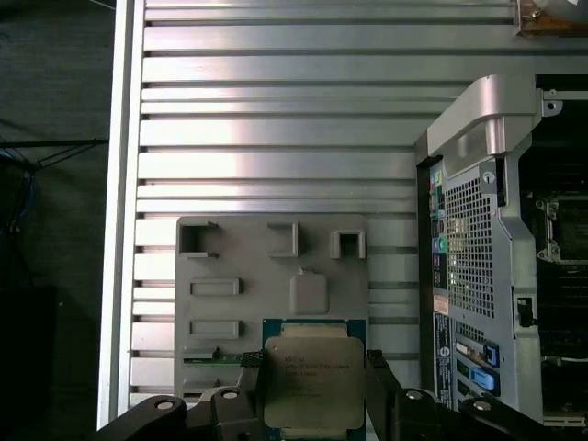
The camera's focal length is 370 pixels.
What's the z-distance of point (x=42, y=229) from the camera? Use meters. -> 1.284 meters
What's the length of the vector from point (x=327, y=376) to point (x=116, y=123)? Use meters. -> 0.410 meters
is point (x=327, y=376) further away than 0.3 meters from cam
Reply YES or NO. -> NO
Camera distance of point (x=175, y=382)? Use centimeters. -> 40.4 centimeters
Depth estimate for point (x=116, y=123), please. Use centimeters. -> 43.8 centimeters
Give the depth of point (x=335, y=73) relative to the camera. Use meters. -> 0.438 meters
